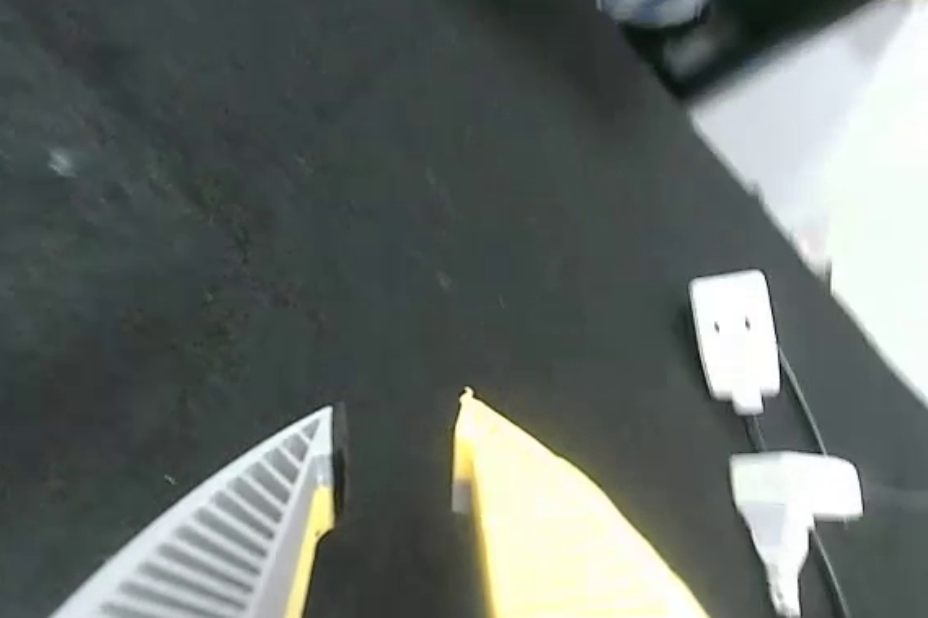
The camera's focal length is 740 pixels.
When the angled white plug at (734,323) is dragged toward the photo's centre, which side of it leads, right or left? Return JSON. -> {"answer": "left"}
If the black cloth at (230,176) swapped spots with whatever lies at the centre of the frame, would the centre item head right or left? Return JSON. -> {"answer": "left"}
